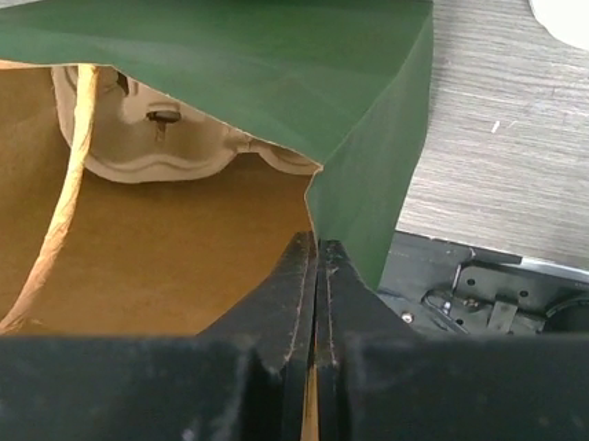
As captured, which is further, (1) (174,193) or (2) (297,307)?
(1) (174,193)

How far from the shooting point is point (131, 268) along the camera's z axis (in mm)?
284

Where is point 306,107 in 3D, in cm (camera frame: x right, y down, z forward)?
(0.3, -3.1, 14.8)

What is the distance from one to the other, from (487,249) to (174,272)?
0.240m

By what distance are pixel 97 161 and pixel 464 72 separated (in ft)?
0.807

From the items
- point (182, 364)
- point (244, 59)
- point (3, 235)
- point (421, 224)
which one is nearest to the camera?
point (182, 364)

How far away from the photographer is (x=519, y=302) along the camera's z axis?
16.15 inches

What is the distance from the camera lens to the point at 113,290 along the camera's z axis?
26.8 centimetres

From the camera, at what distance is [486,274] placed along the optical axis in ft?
1.335

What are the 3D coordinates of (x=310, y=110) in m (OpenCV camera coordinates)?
(0.004, -0.030, 0.147)

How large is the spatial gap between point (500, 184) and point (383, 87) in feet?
0.775

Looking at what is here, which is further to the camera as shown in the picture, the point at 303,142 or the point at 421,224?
the point at 421,224

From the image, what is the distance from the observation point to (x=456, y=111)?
35.9 centimetres

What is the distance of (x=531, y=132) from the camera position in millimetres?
351

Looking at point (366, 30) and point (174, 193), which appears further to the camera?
point (174, 193)

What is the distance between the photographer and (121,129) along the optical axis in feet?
1.156

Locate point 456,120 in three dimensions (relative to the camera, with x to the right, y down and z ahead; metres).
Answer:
(0.111, -0.069, 0.361)

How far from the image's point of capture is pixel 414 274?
42.9 cm

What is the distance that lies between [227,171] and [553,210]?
233 millimetres

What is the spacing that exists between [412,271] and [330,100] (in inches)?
11.63

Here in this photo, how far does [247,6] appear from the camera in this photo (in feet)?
0.949

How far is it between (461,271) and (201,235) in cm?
21.1

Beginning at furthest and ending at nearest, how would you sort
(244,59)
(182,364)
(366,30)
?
(366,30) > (244,59) > (182,364)
